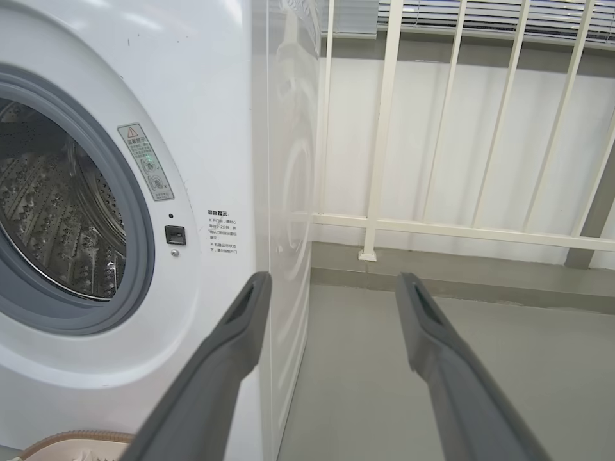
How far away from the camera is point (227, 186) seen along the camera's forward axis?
1.067 feet

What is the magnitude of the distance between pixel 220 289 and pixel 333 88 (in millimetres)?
1075

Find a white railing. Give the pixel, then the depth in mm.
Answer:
(490,159), 1168 mm

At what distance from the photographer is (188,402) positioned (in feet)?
0.20

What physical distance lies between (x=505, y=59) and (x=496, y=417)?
1.41m

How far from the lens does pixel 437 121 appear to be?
47.62 inches

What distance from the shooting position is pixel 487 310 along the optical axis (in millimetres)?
1110

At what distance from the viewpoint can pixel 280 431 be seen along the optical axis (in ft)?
1.91

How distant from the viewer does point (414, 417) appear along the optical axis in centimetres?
67.3

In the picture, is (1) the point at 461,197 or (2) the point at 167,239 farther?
(1) the point at 461,197

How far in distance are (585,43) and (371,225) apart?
97.1cm

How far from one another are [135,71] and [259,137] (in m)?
0.12

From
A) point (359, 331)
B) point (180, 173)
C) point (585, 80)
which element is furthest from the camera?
point (585, 80)

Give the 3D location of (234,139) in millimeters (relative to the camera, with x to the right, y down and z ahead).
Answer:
(-69, -87, 310)

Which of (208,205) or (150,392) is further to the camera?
(150,392)

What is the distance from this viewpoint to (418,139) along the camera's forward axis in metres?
1.24

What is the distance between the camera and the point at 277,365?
0.50m

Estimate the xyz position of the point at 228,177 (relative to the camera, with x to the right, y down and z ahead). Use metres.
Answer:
(-0.079, -0.052, 0.323)
